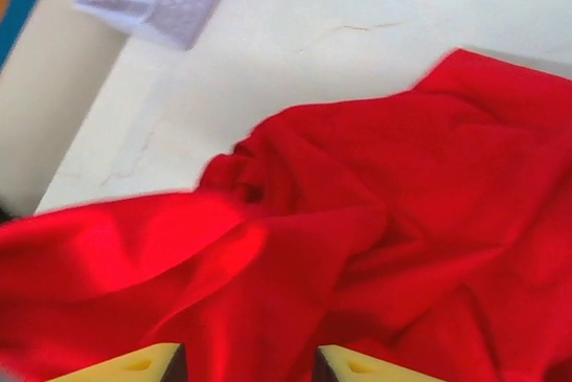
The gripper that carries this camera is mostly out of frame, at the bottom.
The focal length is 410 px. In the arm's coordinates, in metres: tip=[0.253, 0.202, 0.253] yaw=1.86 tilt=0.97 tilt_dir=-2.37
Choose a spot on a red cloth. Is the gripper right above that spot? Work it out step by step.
Red cloth: pixel (399, 227)
Going straight down, the gripper lands at: (436, 366)
Offset right in the image: about -0.013 m
Offset up in the image: about 0.096 m
Image right, in the arm's axes = (cos(yaw), sin(yaw)) = (cos(1.86), sin(1.86)) = (-0.285, 0.958)
Image up, in the arm's axes = (-sin(yaw), cos(yaw)) = (-0.958, -0.285)
Move = offset right * image right + offset up * image up = -0.013 * (-0.285, 0.958) + 0.096 * (-0.958, -0.285) = (-0.088, -0.040) m
Goal = tip + move = (0.253, 0.202) + (-0.088, -0.040) = (0.165, 0.162) m
Distance to move = sqrt((-0.088)^2 + (-0.040)^2) = 0.097 m
Lined up (within 0.02 m)? 0.097 >= 0.02, so no
